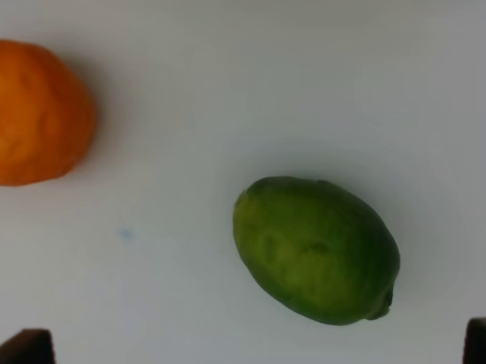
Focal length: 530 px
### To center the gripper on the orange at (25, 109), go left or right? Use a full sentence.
To grasp the orange at (25, 109), the jaws have to slide left.

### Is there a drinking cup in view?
No, there is no drinking cup in view.

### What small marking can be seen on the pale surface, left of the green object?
A faint blue smudge

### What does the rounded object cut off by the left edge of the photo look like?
It looks like an orange-coloured fruit, such as an orange or a tangerine.

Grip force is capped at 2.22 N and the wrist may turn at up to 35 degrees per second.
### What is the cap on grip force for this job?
The grip force is capped at 2.22 N.

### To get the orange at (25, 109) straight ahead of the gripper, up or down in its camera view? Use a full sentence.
For the fingers to point right at the orange at (25, 109), the wrist-cam view says move up.

